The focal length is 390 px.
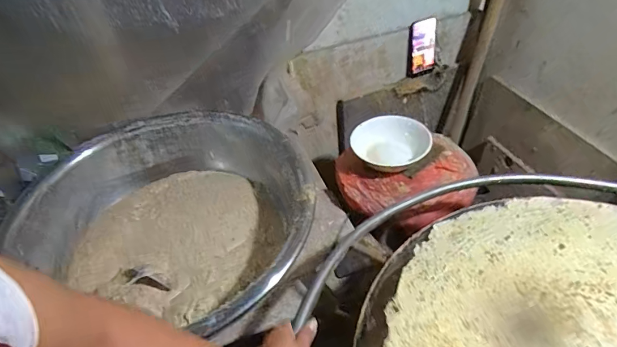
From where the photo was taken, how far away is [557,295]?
542 millimetres

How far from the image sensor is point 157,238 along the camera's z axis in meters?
0.885

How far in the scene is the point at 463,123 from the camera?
1305 mm

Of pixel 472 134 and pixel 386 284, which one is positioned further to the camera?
pixel 472 134

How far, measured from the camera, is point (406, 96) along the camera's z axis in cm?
123.5

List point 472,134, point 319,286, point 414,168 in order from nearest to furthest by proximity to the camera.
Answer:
point 319,286 < point 414,168 < point 472,134

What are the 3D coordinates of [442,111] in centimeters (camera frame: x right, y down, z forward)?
(44.0, -20.2, 131.0)

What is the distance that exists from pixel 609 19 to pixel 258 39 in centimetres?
82.3

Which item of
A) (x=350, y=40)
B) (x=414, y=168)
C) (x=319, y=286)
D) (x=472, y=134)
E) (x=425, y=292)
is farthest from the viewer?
(x=472, y=134)

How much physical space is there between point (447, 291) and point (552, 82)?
0.825 m

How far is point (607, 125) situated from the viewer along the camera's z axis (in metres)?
0.968

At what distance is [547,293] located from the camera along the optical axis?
0.543 metres

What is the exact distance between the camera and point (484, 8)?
3.762 feet

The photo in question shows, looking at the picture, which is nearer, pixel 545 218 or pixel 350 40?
pixel 545 218

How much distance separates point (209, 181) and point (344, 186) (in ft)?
1.141

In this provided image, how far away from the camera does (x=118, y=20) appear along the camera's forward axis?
886mm

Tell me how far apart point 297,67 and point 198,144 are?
1.097 ft

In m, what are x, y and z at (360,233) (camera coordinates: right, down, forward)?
(0.091, 0.106, 0.690)

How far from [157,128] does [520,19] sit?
1.022m

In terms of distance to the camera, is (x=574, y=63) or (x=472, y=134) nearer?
(x=574, y=63)

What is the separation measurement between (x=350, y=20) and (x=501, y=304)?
0.796m

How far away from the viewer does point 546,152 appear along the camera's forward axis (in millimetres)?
1091

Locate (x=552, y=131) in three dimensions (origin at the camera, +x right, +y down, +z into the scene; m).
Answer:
(0.649, -0.111, 1.069)
